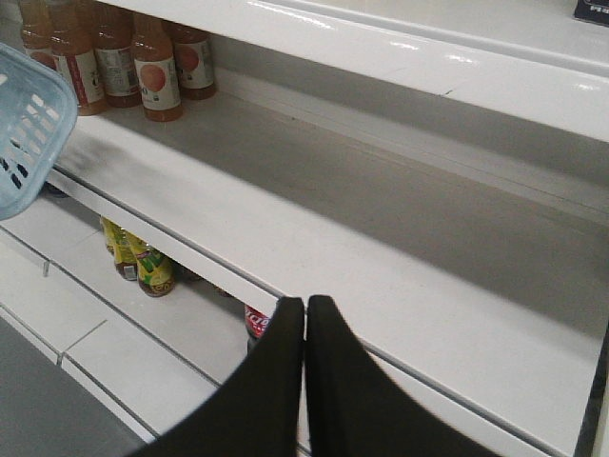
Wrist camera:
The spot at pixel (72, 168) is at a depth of 69.3 cm.
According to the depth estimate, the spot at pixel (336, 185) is 67.2 cm from the camera.
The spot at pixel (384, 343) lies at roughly 45.7 cm from the camera.
